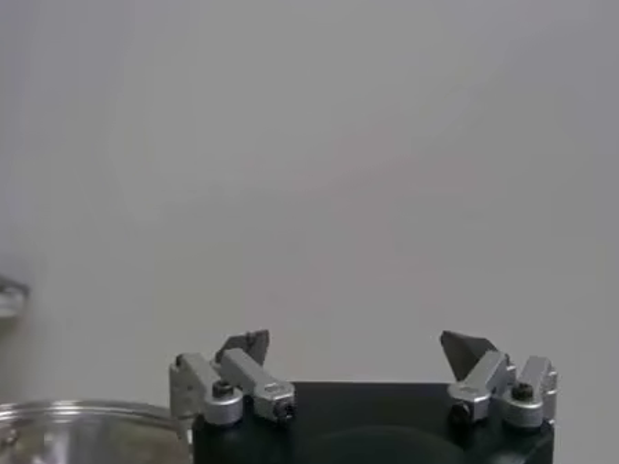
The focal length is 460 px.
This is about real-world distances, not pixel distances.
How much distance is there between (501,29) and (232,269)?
1.492 feet

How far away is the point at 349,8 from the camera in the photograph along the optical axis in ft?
1.972

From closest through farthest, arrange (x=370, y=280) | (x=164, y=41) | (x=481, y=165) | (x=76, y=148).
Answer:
(x=481, y=165), (x=370, y=280), (x=164, y=41), (x=76, y=148)

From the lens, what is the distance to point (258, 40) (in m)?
0.680

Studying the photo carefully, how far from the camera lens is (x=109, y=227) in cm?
81.1

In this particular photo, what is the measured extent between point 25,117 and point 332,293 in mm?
792

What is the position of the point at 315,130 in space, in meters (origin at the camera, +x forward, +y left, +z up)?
(0.611, -0.008, 0.135)

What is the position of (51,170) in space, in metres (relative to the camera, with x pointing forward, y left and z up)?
(0.909, 0.496, 0.119)

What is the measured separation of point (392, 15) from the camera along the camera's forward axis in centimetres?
56.4

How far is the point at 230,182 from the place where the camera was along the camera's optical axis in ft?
2.245

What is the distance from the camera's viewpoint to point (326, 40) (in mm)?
613

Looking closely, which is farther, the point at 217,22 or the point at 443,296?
the point at 217,22

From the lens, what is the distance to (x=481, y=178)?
47.5 centimetres

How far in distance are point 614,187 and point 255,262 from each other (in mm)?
434

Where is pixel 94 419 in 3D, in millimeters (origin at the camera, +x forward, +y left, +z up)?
(402, 185, -162)

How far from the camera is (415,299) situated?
1.625 feet

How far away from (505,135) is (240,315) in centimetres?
40.9

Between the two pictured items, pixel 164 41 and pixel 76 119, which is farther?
pixel 76 119

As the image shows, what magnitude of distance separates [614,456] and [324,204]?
1.315ft

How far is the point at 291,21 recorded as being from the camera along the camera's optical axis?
0.649 meters

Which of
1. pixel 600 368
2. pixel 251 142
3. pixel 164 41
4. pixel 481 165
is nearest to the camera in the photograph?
pixel 600 368

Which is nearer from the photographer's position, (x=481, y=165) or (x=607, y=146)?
(x=607, y=146)

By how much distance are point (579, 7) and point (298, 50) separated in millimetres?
346
